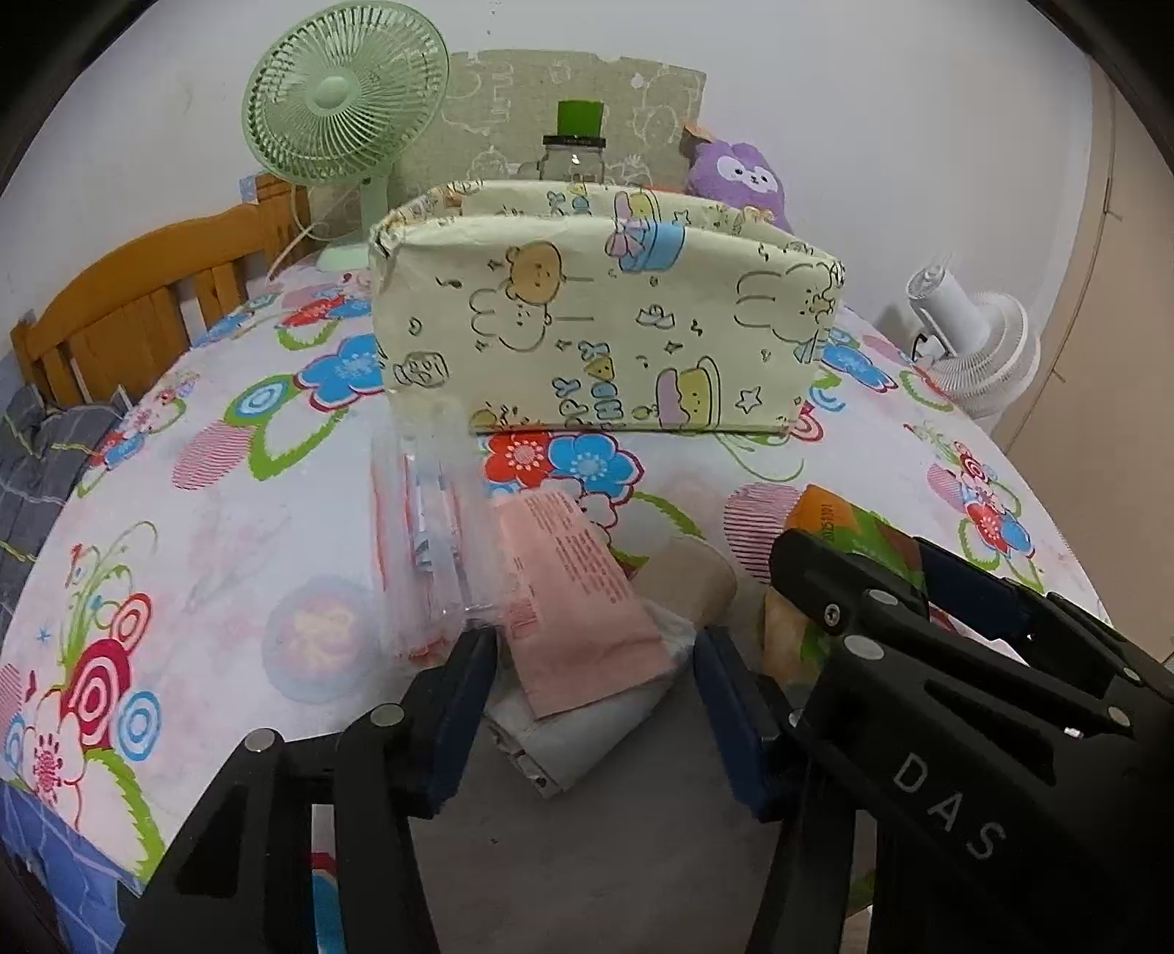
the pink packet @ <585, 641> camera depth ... 11.0cm
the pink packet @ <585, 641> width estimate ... 3.4cm
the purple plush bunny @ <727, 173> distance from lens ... 43.5cm
